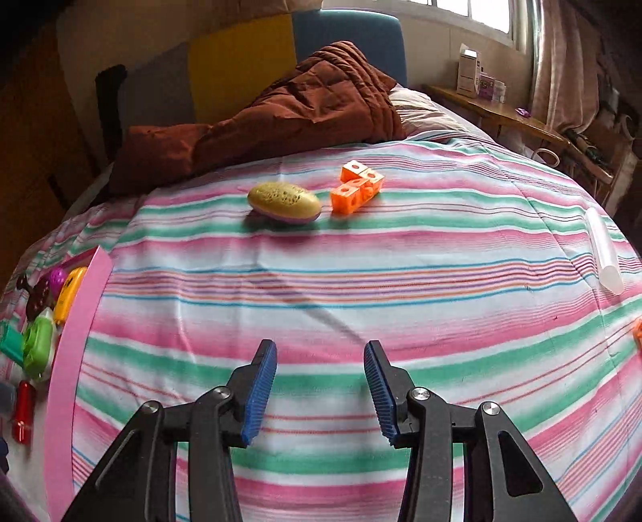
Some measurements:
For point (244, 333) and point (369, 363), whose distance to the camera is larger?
point (244, 333)
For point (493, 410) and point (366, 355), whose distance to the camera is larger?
point (366, 355)
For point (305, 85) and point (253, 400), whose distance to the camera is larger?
point (305, 85)
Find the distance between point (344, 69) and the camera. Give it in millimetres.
around 317 mm
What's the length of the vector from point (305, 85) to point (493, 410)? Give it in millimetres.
around 469 mm
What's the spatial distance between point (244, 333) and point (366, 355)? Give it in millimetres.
around 78 mm
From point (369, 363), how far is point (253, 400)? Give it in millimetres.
around 57 mm
